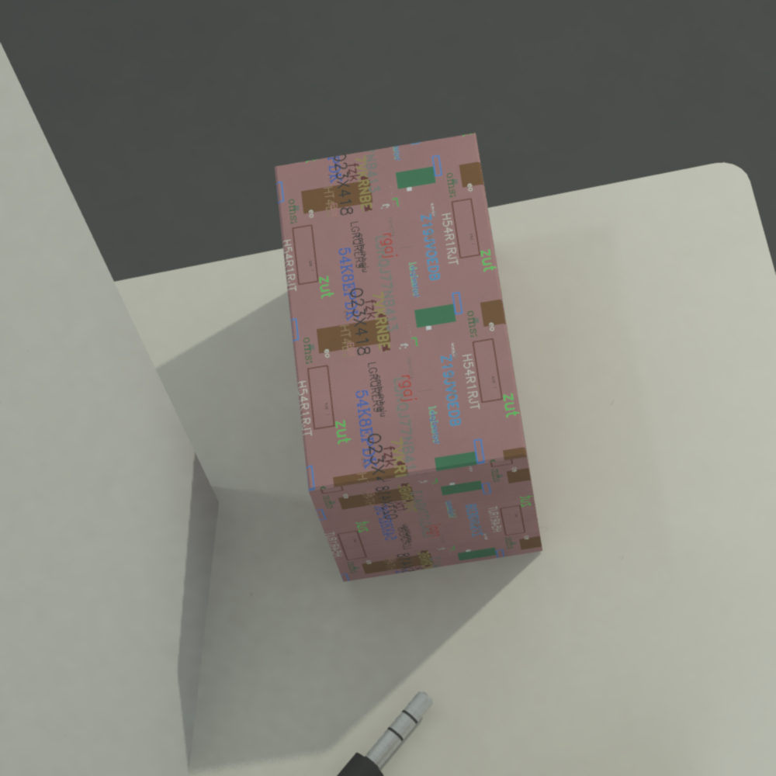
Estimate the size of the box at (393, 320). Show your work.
Physical size ≈ 14.4 cm
Edge pixels: (367, 151), (433, 568)
Size in pixels = sqrt((433 - 367)^2 + (568 - 151)^2) = 422 px
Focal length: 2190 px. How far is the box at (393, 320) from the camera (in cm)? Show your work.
Distance from the camera = focal length * physical size / size in pixels = 2190 * 14.4 / 422 = 74.7 cm
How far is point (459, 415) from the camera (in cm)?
69.7
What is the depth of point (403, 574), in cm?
75.8
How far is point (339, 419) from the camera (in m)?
0.702
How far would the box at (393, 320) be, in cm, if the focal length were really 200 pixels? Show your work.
Distance from the camera = focal length * physical size / size in pixels = 200 * 14.4 / 422 = 6.8 cm
